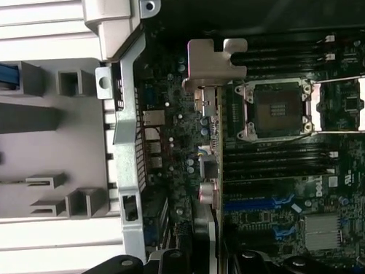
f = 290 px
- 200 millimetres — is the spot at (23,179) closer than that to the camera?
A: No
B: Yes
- A
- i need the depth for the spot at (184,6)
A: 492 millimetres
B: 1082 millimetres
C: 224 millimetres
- C
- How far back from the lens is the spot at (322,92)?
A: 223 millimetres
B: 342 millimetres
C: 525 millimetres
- B
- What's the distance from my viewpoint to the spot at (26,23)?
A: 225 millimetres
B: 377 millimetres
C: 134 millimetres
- B
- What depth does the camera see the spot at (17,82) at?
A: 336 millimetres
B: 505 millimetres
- A
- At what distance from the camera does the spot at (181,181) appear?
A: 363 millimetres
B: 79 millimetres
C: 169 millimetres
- A
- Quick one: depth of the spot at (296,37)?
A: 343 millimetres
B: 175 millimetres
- A
